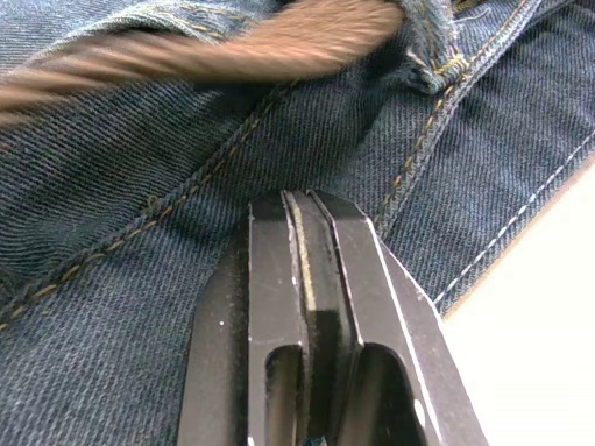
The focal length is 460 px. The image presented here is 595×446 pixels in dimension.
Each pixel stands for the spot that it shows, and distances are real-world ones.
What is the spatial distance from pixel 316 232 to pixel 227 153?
0.03 metres

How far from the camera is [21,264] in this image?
0.241 feet

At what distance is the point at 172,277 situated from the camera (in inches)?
3.36

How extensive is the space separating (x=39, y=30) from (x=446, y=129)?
9.6 cm

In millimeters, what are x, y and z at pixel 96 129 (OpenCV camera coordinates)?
(-33, -15, 74)

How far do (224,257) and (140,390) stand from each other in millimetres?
27

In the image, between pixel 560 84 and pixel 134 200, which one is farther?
pixel 560 84

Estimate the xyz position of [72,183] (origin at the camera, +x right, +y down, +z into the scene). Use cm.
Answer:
(-3.8, -0.7, 7.6)

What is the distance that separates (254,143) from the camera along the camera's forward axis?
0.10 meters

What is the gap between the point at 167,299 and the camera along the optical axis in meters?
0.08

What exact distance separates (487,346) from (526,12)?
0.276 ft

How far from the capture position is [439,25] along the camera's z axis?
9.2 centimetres

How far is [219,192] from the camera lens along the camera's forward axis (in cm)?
9.3

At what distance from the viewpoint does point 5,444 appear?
0.210ft

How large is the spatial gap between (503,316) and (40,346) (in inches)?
3.50

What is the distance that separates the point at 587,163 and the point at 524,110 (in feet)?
0.07

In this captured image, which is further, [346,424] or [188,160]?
[188,160]

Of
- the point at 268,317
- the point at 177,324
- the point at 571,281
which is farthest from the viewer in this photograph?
the point at 571,281

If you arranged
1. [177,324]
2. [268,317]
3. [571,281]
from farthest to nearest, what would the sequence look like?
[571,281] > [177,324] > [268,317]

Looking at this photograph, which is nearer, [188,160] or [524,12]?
[188,160]

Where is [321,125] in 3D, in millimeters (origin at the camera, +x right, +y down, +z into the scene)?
(5, -21, 99)

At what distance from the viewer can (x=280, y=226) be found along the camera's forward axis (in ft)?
0.24

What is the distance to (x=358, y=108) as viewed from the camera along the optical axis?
10.4cm
